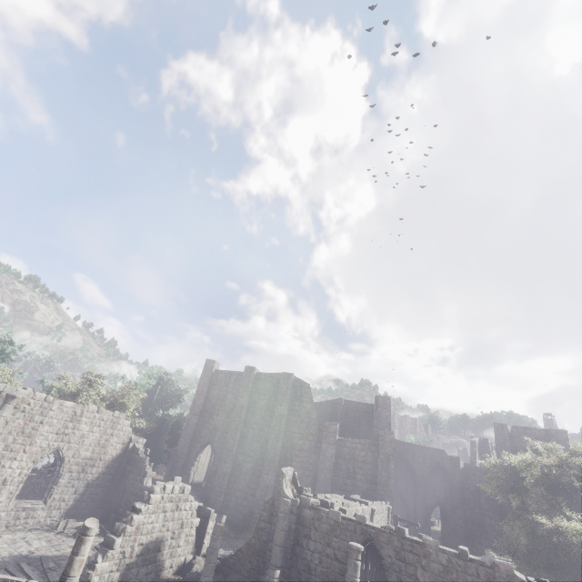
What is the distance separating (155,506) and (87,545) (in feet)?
18.7

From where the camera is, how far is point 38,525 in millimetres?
17922

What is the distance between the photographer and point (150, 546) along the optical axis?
1434 centimetres

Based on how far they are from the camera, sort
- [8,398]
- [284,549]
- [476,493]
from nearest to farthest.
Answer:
[284,549] → [8,398] → [476,493]

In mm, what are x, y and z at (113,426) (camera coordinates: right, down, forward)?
(-13689, 10398, 22406)

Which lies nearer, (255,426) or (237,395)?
(255,426)

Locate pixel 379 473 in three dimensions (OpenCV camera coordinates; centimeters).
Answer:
(751, 1544, 2464)

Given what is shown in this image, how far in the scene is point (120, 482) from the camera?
2197cm

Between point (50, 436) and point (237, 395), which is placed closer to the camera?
point (50, 436)

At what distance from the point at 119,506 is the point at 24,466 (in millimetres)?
6933

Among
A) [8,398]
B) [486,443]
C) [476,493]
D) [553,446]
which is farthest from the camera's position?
[486,443]

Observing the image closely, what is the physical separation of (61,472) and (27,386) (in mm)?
56892

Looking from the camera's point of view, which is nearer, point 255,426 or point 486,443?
point 255,426

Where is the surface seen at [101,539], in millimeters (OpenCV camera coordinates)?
(-11616, 15237, 17828)

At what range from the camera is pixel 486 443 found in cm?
3950

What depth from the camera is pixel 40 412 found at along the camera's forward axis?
18656 mm

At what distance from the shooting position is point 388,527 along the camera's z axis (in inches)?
537

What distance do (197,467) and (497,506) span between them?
29802 mm

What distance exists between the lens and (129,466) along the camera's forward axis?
22.4 m

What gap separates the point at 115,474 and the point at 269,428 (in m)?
13.0

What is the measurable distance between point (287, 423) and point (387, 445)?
30.6ft

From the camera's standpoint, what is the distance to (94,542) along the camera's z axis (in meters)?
17.2

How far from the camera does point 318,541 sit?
14.5 metres
